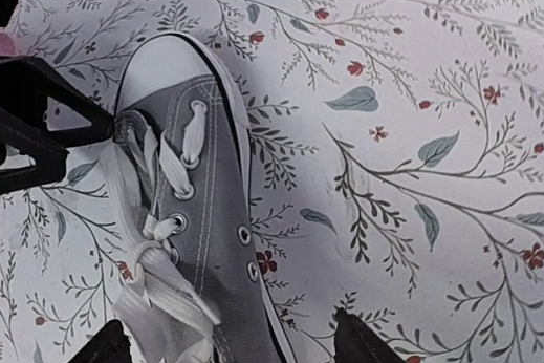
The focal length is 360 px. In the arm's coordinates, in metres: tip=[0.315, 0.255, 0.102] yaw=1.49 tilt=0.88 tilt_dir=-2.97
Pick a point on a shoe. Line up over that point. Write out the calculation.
Shoe: at (195, 306)
Spot straight below the gripper: (284, 316)
Error right in the picture ≈ -0.025 m
Error up in the picture ≈ 0.008 m
Picture right, in the arm's axes = (cos(yaw), sin(yaw)) = (cos(1.49), sin(1.49)) = (0.081, 0.997)
Picture up, in the arm's axes = (-sin(yaw), cos(yaw)) = (-0.997, 0.081)
Move = error right × picture right + error up × picture up = -0.025 × (0.081, 0.997) + 0.008 × (-0.997, 0.081) = (-0.010, -0.024) m
Target = tip + move = (0.315, 0.255) + (-0.010, -0.024) = (0.305, 0.231) m
Distance to move = √((-0.010)² + (-0.024)²) = 0.026 m
Lined up before the move (within 0.02 m)? 0.026 ≥ 0.02, so no
